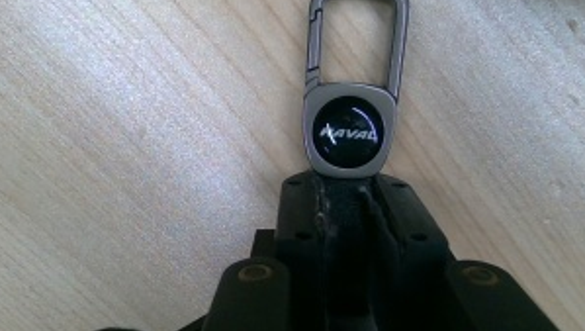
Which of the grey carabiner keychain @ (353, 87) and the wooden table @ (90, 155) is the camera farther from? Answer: The wooden table
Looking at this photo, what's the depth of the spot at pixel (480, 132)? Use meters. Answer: 0.103 m
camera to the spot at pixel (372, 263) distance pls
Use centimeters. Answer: 8.1 cm
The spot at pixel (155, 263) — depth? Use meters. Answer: 0.113 m
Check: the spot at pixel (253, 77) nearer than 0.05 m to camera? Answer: No
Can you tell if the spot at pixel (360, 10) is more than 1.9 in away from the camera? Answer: Yes
